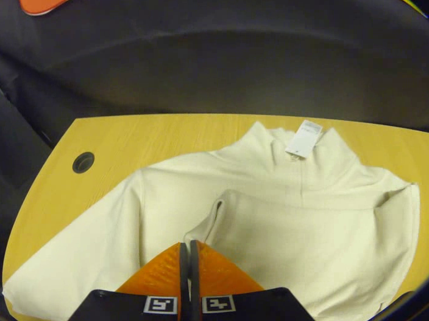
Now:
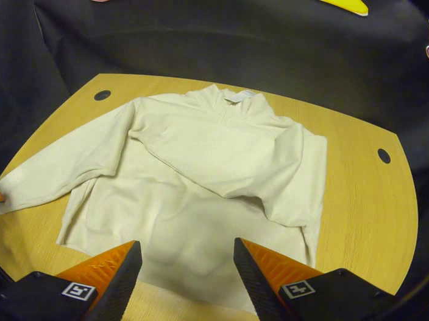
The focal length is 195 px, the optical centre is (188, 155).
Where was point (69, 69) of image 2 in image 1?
[39, 116]
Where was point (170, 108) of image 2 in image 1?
[203, 188]
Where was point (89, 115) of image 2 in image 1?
[74, 201]
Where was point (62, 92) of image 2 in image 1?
[41, 144]
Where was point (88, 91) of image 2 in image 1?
[64, 153]
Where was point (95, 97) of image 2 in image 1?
[74, 166]
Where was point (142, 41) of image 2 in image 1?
[121, 62]
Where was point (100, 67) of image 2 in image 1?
[75, 109]
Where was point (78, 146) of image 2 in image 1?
[73, 266]
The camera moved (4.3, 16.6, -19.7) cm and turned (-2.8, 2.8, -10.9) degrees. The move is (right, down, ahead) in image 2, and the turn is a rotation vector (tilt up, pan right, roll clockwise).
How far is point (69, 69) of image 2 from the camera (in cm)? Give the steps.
Match in image 1: (39, 116)
Lens distortion: too large to triangulate
Depth by eye ~ 67.9 cm
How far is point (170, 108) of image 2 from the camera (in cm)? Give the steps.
Match in image 1: (203, 188)
Lens distortion: too large to triangulate
Depth by eye ~ 45.2 cm
